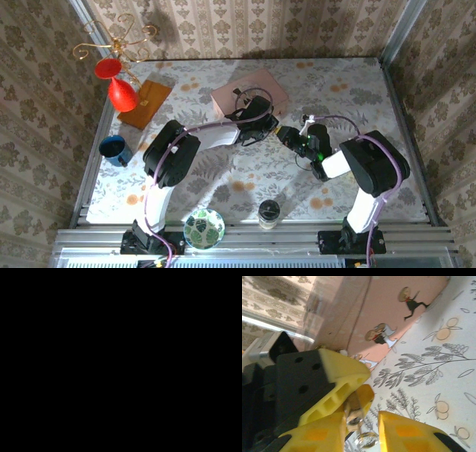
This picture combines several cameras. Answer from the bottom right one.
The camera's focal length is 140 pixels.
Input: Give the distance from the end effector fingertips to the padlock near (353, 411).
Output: 7 millimeters in a straight line.
